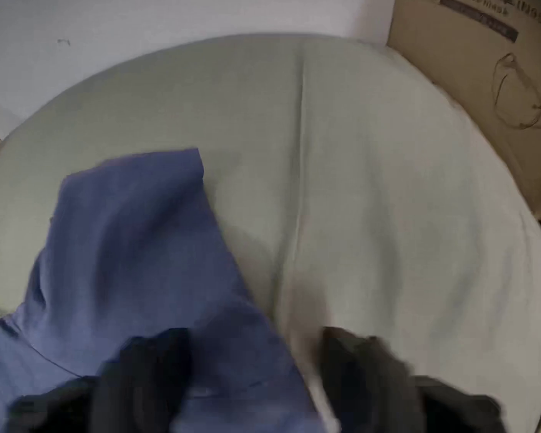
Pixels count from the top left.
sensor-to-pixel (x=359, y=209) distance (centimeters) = 13.5
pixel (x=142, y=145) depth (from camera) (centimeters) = 17.4
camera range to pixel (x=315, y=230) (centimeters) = 12.6
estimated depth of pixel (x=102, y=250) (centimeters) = 11.4
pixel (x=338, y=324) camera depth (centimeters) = 9.8
